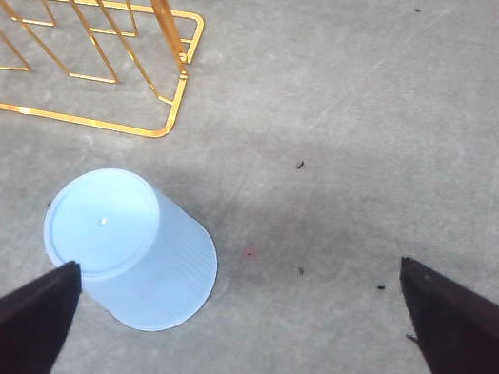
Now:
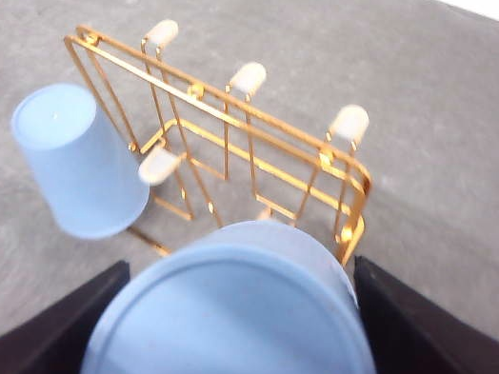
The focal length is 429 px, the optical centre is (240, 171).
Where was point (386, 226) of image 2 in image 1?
[223, 16]
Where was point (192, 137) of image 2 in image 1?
[11, 1]
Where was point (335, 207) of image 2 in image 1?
[172, 16]
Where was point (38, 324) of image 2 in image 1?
on the gripper
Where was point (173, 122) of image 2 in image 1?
out of view
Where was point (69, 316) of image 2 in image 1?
on the gripper
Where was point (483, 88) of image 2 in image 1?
out of view
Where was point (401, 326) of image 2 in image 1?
on the gripper
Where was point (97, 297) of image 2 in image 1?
on the gripper
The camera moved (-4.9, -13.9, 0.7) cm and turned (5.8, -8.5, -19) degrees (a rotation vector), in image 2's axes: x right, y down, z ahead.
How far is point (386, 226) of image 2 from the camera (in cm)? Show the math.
Same point in image 1: (223, 16)
Lens distortion: small
With the camera's turn undone = (223, 16) rotated by (-5.8, 8.5, 19) degrees = (329, 74)
Parallax in y = 74 - 226 = -152 px
Pixels from centre = 74 - 171 = -97 px
Depth = (focal length * move down - pixels from centre * move ahead) / parallax = (429 * (-13.9) - (-97) * 0.7) / (-152) = (-5963.1 - (-67.9)) / (-152) = -5895.2 / (-152) = 38.8 cm
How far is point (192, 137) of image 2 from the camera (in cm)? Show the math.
Same point in image 1: (11, 1)
Lens distortion: small
With the camera's turn undone = (11, 1) rotated by (-5.8, 8.5, 19) degrees = (147, 8)
Parallax in y = 8 - 137 = -129 px
Pixels from centre = 8 - 171 = -163 px
Depth = (focal length * move down - pixels from centre * move ahead) / parallax = (429 * (-13.9) - (-163) * 0.7) / (-129) = (-5963.1 - (-114.1)) / (-129) = -5849 / (-129) = 45.3 cm
